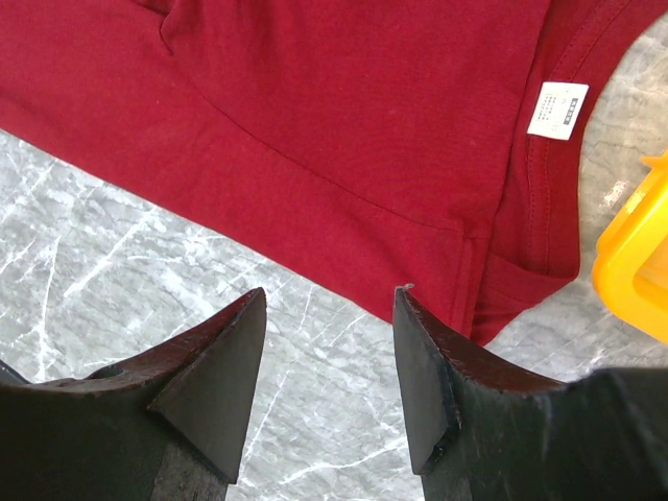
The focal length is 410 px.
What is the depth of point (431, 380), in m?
0.08
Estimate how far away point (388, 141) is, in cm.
23.2
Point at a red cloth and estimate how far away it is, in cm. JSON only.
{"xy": [347, 136], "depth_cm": 23.6}
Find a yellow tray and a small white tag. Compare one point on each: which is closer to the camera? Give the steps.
Yellow tray: pixel (629, 277), depth: about 16.0 cm
Small white tag: pixel (559, 99), depth: about 20.4 cm
Compare the depths: 16.0 < 20.4
Closer: yellow tray
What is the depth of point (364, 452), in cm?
28.5
